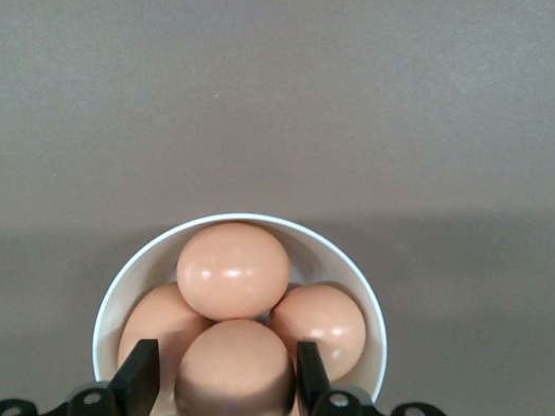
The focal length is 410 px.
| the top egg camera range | 14cm |
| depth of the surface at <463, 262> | 22cm |
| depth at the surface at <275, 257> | 17cm |
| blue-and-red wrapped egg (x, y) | Blue-and-red wrapped egg not visible |
